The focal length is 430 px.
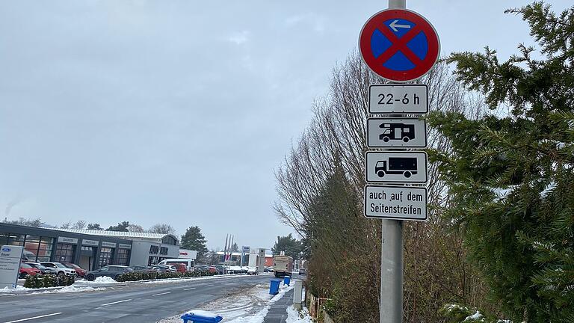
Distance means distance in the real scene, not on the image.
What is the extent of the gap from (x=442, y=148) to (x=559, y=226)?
9.50m

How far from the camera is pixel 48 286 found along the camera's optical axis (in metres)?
27.4

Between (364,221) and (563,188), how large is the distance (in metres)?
8.22

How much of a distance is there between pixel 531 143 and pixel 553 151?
0.12m

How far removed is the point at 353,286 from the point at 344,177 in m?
4.49

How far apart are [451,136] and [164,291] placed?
2937 cm

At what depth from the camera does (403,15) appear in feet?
11.1

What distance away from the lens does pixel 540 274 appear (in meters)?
2.15

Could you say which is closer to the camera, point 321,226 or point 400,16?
point 400,16

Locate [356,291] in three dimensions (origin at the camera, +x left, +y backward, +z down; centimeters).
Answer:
(-144, -894, 270)

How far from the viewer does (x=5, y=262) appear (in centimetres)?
2427

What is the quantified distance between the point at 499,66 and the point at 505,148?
1.24 metres

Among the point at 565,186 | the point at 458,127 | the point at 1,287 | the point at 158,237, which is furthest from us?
the point at 158,237

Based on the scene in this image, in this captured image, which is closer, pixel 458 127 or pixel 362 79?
pixel 458 127

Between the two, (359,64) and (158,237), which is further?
(158,237)

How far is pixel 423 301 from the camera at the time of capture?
22.2 feet

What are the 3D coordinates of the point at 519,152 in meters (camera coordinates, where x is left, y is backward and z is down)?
(-1.27, -2.34, -0.05)

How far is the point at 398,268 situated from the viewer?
2850 mm

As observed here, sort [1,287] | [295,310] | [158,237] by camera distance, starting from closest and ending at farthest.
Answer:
[295,310], [1,287], [158,237]

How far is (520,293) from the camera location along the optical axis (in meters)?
2.60

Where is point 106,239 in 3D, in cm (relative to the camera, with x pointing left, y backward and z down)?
(2283, -5431, 988)

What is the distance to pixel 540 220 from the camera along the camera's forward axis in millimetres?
2330

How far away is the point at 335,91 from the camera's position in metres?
13.9
